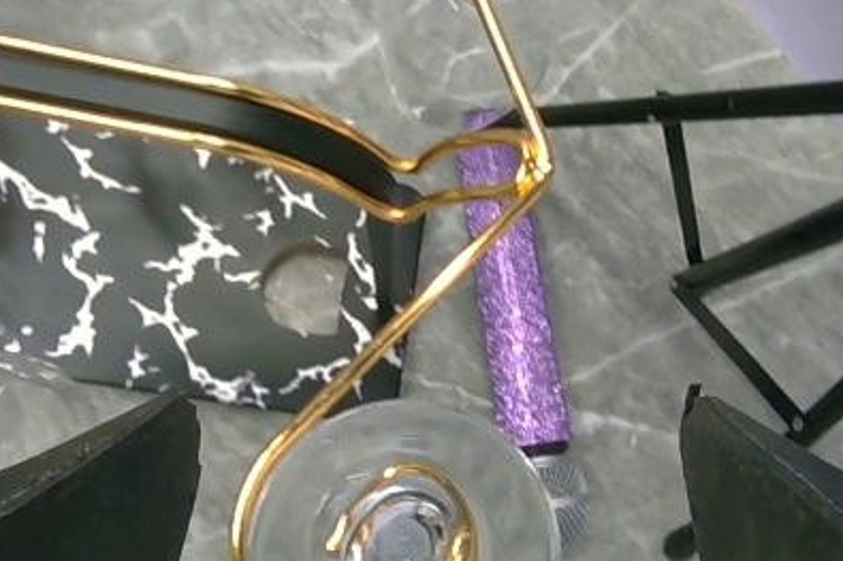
How much reach is still needed along the approach axis to get level with the purple glittery stick at <517, 323>? No need to be exact. 215 millimeters.
What's the horizontal offset of the purple glittery stick at <517, 323> from the tool tip in this view? No need to be exact. Right: 31 millimeters.
